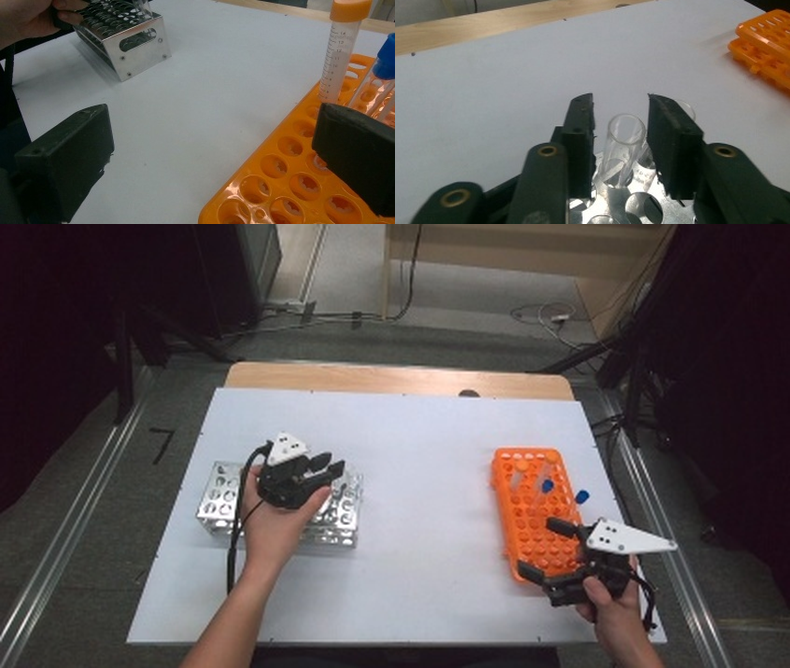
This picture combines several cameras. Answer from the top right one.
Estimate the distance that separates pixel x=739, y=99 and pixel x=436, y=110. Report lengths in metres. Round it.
0.34 metres

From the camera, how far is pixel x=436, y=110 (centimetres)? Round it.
23 centimetres

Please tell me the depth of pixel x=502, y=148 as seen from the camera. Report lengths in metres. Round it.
0.21 metres

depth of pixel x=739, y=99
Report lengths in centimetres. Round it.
29 centimetres

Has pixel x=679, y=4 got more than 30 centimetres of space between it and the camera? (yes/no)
yes

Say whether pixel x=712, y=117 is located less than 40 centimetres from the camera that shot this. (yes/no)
yes

